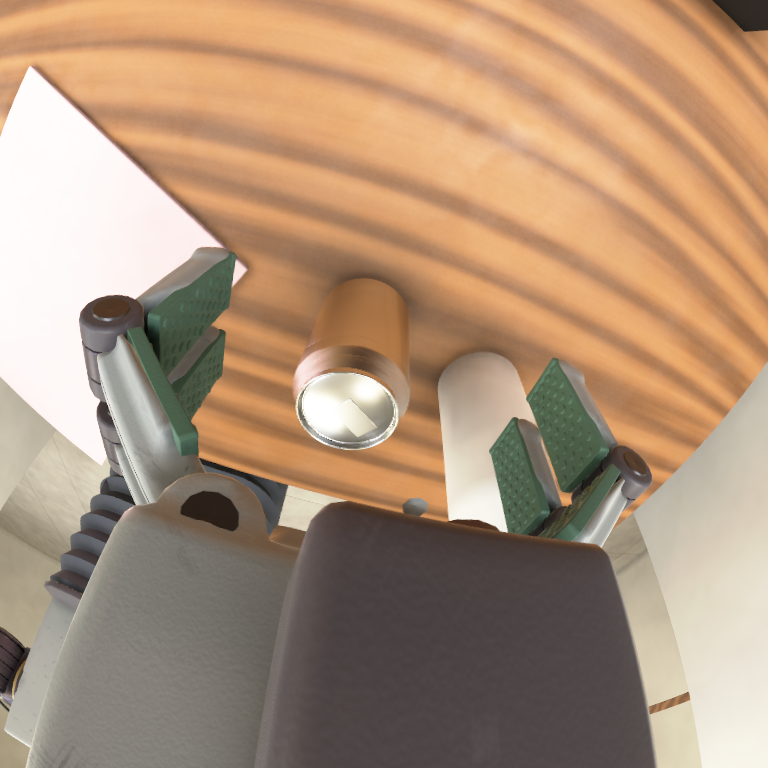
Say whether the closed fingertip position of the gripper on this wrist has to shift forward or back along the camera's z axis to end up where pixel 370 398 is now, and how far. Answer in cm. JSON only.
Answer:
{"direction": "forward", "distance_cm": 6.3}

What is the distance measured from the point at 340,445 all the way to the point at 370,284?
11.2 cm

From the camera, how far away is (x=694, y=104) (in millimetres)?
169

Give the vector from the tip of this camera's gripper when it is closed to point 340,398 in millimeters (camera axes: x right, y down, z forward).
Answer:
(-21, 14, 64)

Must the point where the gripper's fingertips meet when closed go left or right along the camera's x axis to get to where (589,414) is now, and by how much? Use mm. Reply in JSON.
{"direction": "right", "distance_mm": 63}

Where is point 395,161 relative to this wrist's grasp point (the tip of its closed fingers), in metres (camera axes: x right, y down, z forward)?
(0.009, -0.140, 0.093)

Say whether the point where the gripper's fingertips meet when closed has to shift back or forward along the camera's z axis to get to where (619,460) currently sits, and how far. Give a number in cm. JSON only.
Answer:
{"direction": "back", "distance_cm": 4.5}

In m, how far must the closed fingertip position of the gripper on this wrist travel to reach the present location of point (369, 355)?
0.060

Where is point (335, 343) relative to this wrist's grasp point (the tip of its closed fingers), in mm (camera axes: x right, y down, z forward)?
(-24, -14, 62)

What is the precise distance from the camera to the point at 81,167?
0.703 ft

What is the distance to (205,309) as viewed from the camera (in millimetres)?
101

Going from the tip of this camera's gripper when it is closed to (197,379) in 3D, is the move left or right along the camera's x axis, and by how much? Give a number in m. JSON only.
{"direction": "left", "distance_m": 0.058}

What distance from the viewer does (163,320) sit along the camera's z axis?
0.078 m

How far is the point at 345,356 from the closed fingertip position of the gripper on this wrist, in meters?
0.060

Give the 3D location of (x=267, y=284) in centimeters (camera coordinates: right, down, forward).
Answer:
(-9.1, -7.7, 28.7)

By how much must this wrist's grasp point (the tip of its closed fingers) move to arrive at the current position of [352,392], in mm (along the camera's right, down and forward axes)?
(-15, 11, 62)

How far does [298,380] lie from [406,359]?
63 millimetres

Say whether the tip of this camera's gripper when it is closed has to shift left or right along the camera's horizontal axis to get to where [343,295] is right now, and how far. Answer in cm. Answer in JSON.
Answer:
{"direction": "left", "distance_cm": 2.5}

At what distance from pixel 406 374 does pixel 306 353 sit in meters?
0.055

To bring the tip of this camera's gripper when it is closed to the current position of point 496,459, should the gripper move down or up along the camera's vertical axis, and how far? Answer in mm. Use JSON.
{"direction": "down", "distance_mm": 37}
